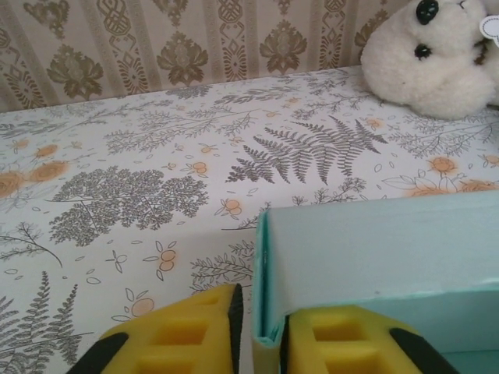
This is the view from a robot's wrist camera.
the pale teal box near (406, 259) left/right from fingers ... Right: 4.1 cm
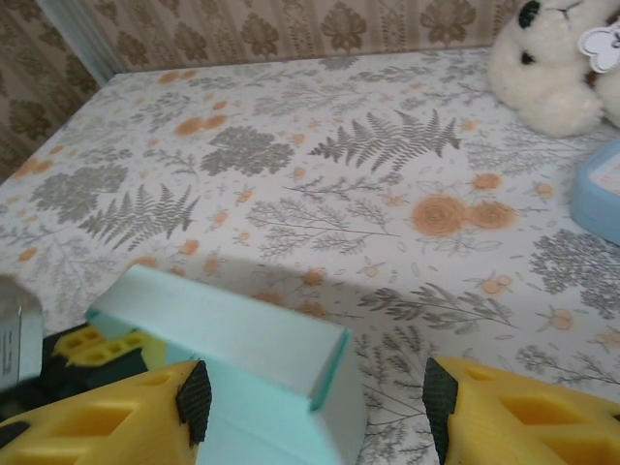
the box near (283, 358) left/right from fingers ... Left: 1.4 cm
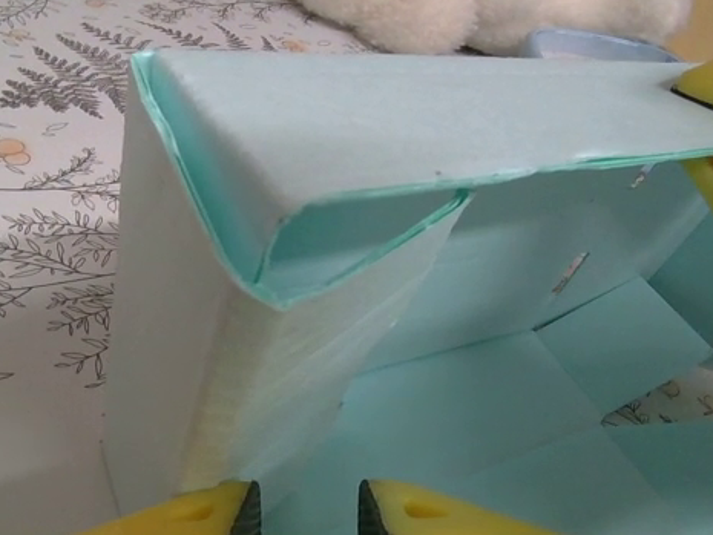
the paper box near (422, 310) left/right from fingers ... Right: 3.3 cm
